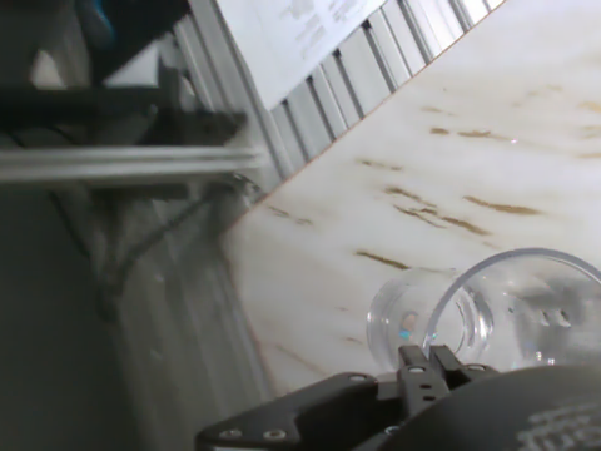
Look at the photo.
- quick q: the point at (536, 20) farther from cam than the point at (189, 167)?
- No
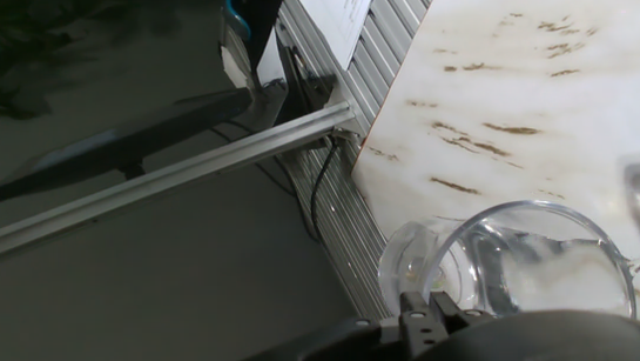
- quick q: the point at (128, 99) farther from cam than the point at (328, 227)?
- Yes
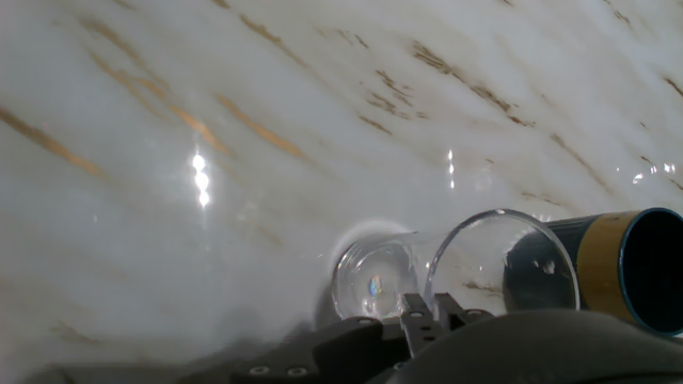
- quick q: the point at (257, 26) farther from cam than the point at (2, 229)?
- Yes
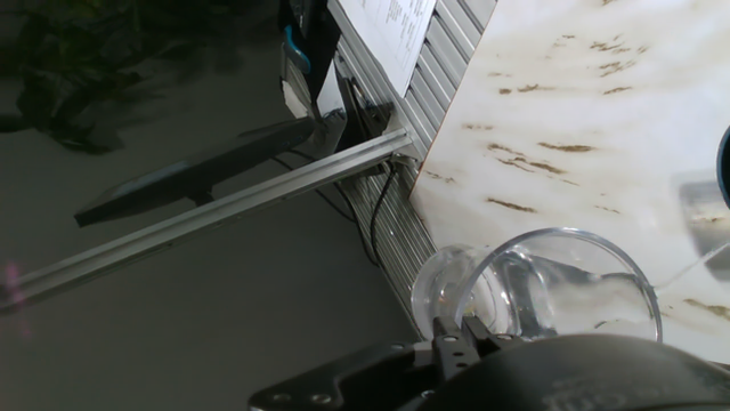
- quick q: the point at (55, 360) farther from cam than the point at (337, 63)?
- Yes
